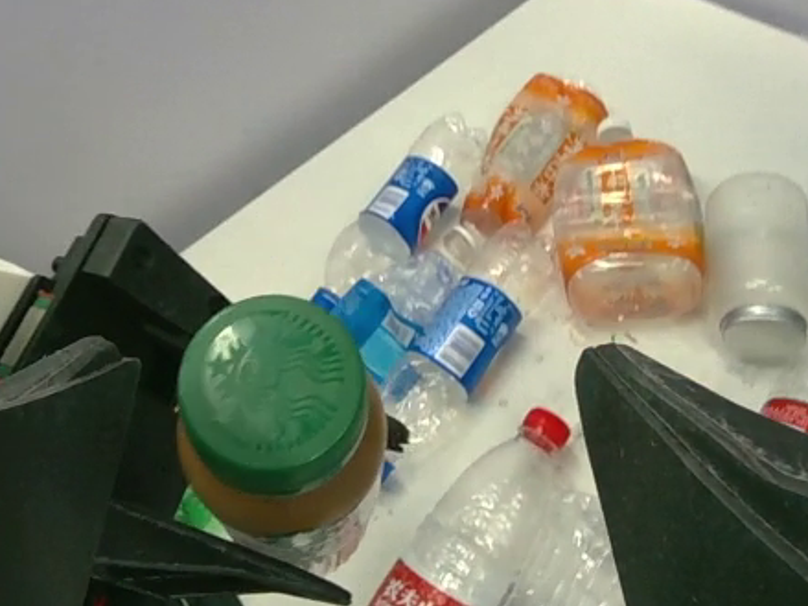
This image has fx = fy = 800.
If a tool sweeps the orange bottle at (624,209) rightward in the camera image, does the orange bottle at (624,209) get closer to the green cap at (273,380)?
no
Starting above the orange bottle at (624,209), does the gripper need to move right in the image to reach the green cap at (273,380)?
no
Sorting items by how far they are from the camera, closest first, does the orange bottle at (624,209) come after the green cap at (273,380)?
yes
